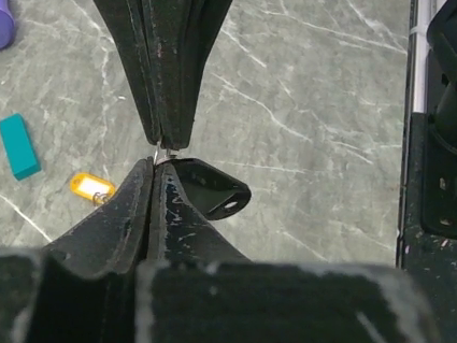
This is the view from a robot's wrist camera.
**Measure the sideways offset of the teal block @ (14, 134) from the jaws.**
Roughly 16.2 centimeters to the left.

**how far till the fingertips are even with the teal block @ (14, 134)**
The teal block @ (14, 134) is 20.5 centimeters ahead.

